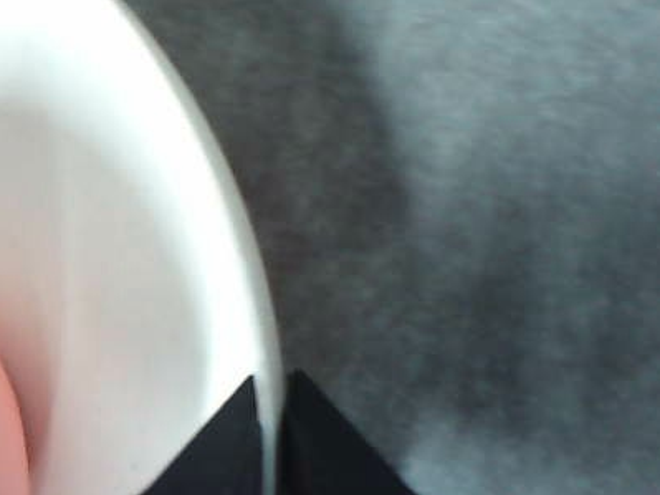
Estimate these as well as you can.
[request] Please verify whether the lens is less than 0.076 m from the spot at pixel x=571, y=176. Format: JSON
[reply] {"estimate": false}
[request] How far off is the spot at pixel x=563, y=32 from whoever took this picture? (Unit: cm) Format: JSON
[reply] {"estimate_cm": 11.4}
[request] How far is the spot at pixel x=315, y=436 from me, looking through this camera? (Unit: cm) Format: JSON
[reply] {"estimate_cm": 9.9}
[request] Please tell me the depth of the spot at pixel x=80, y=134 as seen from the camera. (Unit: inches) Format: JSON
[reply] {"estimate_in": 5.5}
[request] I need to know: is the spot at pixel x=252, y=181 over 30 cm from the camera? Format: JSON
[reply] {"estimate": false}
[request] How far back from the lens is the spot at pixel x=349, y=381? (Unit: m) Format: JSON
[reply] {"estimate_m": 0.134}
